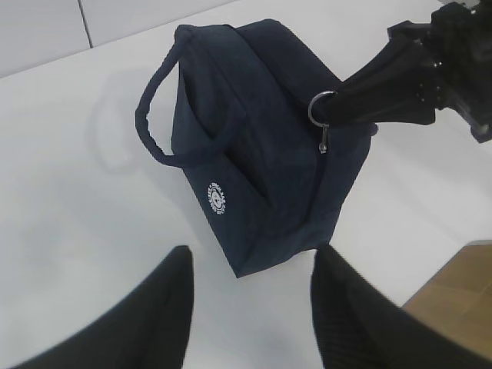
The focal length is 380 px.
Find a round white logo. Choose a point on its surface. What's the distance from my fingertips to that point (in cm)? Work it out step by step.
Where the fingertips would meet: pixel (253, 271), depth ~ 12.0 cm
Round white logo: pixel (218, 199), depth ~ 38.7 cm
Ahead = object depth - fingertip depth = 38.7 - 12.0 = 26.7 cm
Right of the fingertips ~ -3.0 cm
Down from the fingertips ~ -0.4 cm
Total distance = sqrt(ahead**2 + right**2 + down**2) = sqrt(26.7**2 + (-3.0)**2 + (-0.4)**2) = 26.9 cm
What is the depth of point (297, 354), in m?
0.380
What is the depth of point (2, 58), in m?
0.524
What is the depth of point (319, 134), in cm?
31.0
